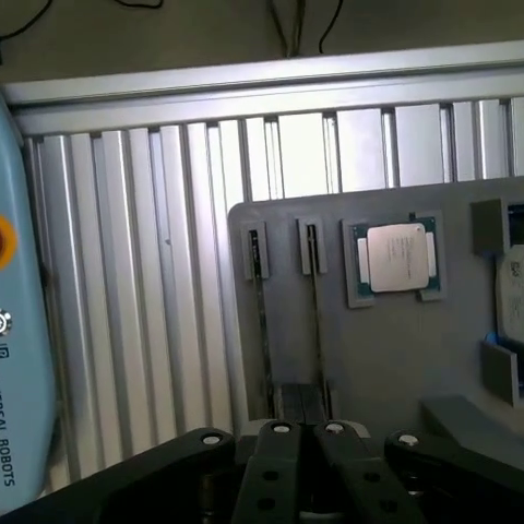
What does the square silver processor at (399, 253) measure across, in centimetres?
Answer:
3.8
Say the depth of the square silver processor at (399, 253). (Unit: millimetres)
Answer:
273
